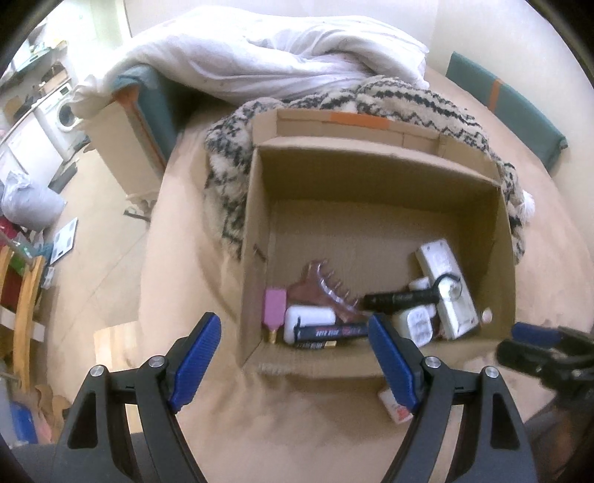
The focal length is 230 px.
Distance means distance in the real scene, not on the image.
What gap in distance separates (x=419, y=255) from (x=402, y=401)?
23.0cm

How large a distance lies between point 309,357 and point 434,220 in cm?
24.5

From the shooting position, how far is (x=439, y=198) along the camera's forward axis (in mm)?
240

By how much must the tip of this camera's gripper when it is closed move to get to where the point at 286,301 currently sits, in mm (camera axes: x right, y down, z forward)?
(-8, 19, 116)

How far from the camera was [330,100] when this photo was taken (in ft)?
1.142

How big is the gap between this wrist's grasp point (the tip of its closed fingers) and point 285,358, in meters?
0.073

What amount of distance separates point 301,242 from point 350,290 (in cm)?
8.1

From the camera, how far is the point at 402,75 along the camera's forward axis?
1.505 feet

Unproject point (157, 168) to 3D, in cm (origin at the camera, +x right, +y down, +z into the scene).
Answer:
(-32.3, -19.7, 44.3)

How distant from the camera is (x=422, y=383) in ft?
0.202

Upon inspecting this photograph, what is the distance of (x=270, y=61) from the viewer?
0.365 metres

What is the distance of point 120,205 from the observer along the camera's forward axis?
96.0 centimetres

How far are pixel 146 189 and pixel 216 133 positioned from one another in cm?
64.4

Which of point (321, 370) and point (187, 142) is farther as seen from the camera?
point (187, 142)

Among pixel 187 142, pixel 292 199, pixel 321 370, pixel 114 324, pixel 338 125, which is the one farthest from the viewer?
pixel 114 324

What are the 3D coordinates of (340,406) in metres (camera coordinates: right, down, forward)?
(0.049, 0.165, 0.202)

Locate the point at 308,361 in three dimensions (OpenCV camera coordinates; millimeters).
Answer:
(12, 90, 174)

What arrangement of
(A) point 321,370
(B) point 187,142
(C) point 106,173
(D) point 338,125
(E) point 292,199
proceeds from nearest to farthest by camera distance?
(A) point 321,370
(E) point 292,199
(D) point 338,125
(B) point 187,142
(C) point 106,173

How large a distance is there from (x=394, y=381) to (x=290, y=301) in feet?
0.587

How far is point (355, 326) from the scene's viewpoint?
8.91 inches

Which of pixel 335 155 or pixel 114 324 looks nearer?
pixel 335 155

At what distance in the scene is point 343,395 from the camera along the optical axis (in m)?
0.208

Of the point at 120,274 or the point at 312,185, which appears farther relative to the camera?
the point at 120,274

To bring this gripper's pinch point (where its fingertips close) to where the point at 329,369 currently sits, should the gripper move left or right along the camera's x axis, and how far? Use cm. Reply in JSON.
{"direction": "right", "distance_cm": 2.7}

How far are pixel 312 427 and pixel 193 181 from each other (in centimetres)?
40.3

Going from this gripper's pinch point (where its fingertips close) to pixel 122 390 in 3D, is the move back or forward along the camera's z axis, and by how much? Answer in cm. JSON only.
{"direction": "back", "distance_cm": 7.7}

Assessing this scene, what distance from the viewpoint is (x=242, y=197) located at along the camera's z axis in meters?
0.269
